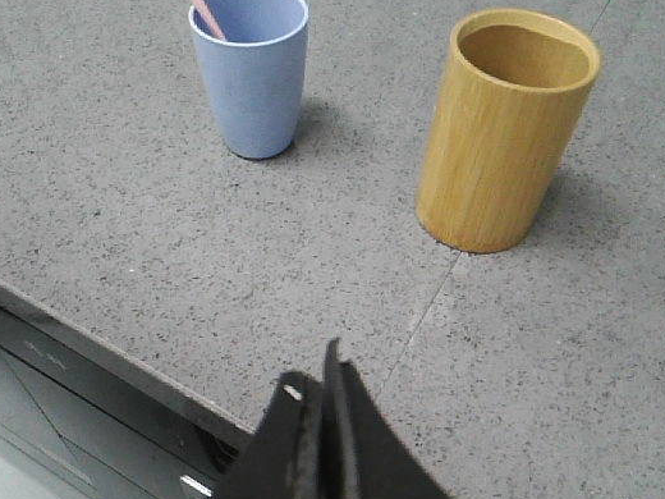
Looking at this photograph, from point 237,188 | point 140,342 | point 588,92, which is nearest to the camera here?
point 588,92

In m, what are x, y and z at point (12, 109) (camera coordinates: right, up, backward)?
(-0.260, 0.114, -0.505)

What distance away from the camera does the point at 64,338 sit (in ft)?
1.284

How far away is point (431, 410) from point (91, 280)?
22.4 centimetres

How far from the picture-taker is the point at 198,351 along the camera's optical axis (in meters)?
0.367

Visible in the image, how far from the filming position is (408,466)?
8.1cm

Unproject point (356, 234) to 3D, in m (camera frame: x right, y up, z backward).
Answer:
(0.016, 0.010, -0.431)

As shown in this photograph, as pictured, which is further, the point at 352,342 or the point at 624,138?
the point at 624,138

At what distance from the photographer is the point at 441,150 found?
0.385 m

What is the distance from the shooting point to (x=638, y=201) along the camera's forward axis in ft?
1.522

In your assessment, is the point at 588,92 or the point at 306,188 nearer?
the point at 588,92

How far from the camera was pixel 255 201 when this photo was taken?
448 millimetres

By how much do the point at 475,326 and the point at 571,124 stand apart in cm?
12.8

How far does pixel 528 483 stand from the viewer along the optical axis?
1.075 ft

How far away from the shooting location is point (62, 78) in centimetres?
53.4

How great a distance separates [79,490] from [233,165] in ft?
2.855

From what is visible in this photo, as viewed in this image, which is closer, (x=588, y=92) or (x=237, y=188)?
(x=588, y=92)

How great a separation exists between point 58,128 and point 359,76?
10.01 inches

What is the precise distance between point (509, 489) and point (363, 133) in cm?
28.4

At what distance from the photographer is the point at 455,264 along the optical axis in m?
0.418

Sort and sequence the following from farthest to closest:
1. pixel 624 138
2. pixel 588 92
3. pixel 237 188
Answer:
pixel 624 138 > pixel 237 188 > pixel 588 92

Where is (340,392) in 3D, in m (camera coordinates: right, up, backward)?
(0.001, -0.023, -0.101)

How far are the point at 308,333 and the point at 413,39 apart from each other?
1.112ft
